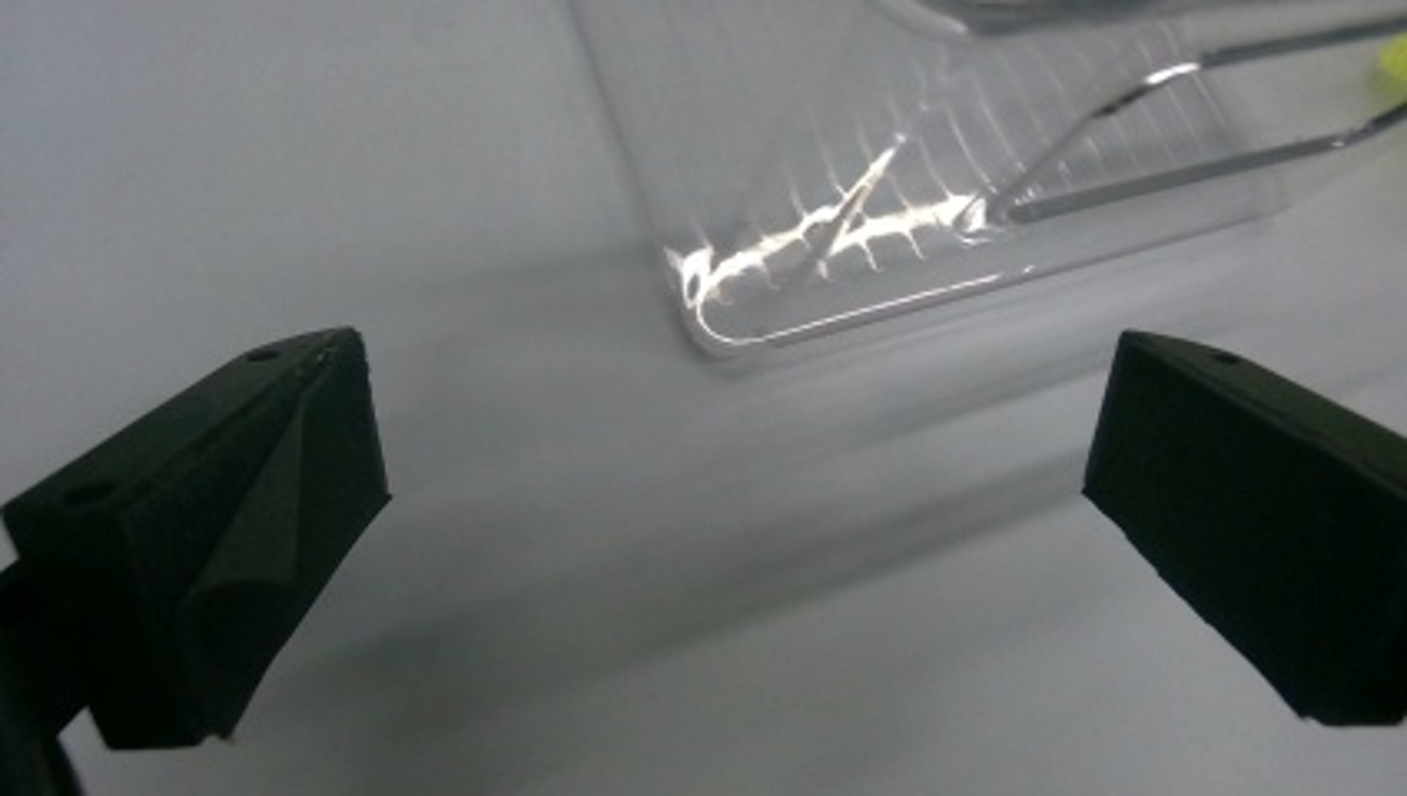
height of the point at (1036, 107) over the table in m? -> 0.000
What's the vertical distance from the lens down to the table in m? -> 0.116
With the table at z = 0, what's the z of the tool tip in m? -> 0.019
